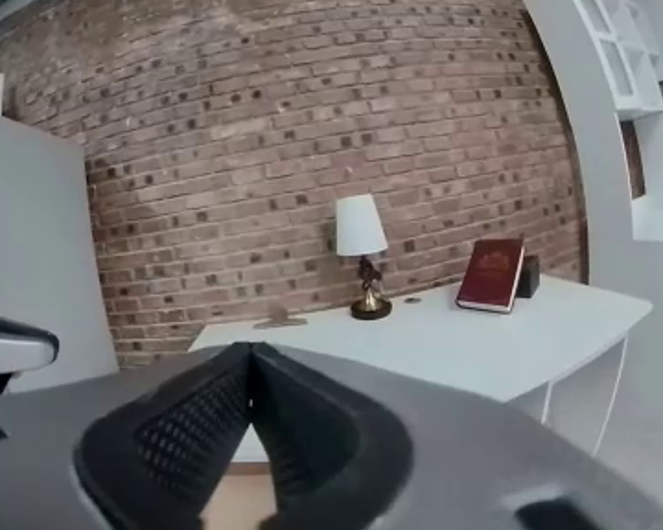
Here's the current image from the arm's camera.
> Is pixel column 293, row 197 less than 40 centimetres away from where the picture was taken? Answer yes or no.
no
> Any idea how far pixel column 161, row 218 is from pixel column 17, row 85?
1104 millimetres
